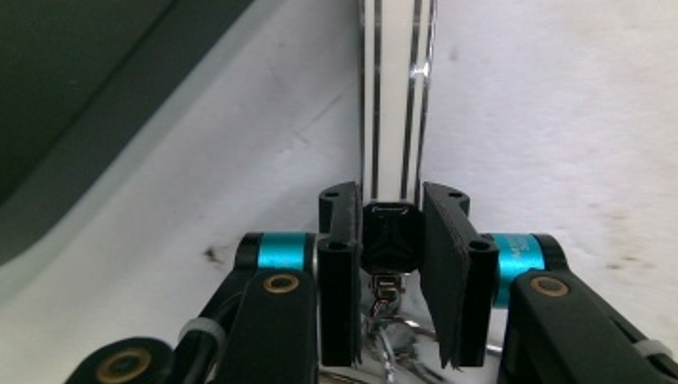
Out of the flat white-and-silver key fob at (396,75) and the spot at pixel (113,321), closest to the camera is the flat white-and-silver key fob at (396,75).
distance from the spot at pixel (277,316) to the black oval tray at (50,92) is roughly 9.6 cm
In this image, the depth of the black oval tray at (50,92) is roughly 11.0 cm.
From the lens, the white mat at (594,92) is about 10.9 cm away.
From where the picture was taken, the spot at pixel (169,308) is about 11.7 cm away.
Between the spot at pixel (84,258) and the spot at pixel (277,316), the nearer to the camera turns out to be the spot at pixel (277,316).
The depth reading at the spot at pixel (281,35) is 10.9 cm.
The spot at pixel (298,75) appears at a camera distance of 11.0 cm.
